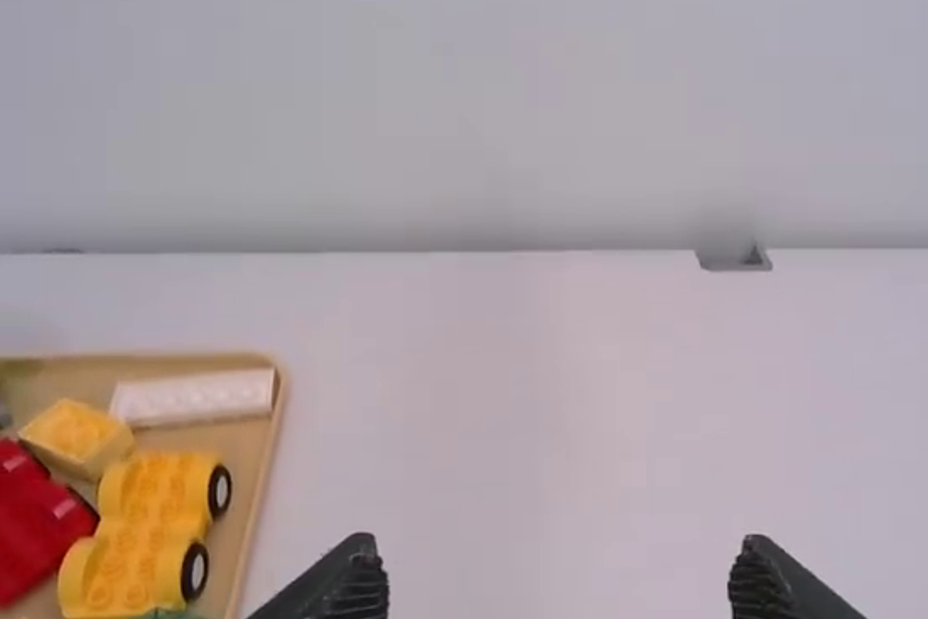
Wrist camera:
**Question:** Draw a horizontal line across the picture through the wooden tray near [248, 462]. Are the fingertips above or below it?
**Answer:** Below

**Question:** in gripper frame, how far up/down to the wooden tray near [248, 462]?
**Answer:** Down 176 mm

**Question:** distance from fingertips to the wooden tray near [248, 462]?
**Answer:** 361 mm

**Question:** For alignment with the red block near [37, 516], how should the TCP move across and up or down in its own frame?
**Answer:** Left 269 mm; down 164 mm

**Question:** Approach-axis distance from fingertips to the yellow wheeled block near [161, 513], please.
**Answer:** 199 mm

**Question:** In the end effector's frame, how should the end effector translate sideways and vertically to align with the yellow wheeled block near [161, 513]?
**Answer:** Left 209 mm; down 167 mm

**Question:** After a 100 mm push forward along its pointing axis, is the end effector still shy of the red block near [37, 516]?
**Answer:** Yes

